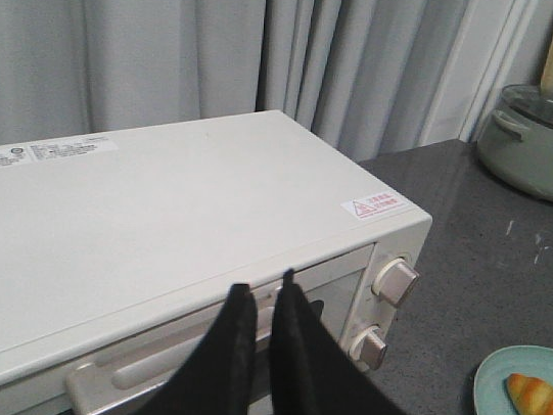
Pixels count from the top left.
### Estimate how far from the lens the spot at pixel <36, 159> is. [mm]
approx. 354 mm

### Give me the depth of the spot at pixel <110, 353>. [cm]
approx. 25.0 cm

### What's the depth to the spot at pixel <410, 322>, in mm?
approx. 579 mm

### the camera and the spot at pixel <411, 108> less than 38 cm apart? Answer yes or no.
no

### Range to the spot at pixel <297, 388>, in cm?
approx. 7.6 cm

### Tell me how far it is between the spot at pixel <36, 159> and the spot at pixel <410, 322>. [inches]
approx. 16.6 in

